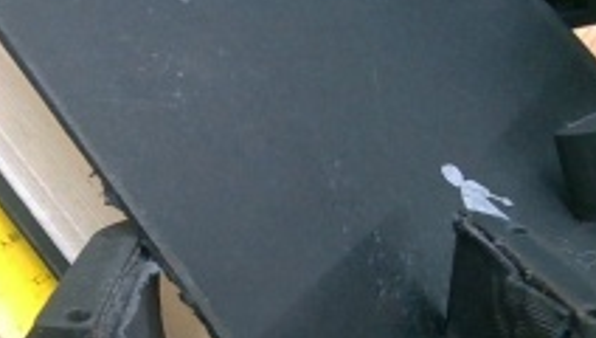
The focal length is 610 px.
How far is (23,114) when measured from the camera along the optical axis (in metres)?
0.100

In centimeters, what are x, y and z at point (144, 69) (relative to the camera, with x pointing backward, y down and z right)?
(-9.4, -1.5, -2.4)

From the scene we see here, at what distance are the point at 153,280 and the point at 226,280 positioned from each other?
0.010 meters

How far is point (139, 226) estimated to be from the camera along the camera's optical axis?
83 mm

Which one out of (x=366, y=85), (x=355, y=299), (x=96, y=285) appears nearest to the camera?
(x=96, y=285)

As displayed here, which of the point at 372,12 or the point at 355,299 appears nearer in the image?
the point at 355,299

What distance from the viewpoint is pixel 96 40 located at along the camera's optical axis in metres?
0.092

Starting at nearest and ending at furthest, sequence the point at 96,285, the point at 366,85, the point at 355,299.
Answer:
the point at 96,285
the point at 355,299
the point at 366,85

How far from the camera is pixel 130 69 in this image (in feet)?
0.305

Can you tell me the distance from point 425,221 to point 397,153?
0.014 m

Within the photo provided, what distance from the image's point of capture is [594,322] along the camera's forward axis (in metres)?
0.065

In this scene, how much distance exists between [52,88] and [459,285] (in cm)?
6.7

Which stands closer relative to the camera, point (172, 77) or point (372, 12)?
point (172, 77)

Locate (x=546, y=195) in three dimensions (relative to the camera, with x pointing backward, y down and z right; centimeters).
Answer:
(-13.4, 0.6, 5.2)

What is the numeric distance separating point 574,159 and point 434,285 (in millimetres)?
45

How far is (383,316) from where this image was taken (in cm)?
9.4

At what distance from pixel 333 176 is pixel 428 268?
2.2cm

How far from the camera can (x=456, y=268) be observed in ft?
0.311

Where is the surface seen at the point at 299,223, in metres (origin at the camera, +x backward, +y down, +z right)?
(-0.095, 0.009, 0.000)

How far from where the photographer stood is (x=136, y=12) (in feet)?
0.319

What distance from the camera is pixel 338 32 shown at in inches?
4.81

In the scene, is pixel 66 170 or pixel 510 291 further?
pixel 66 170

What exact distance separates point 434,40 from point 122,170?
0.083 metres
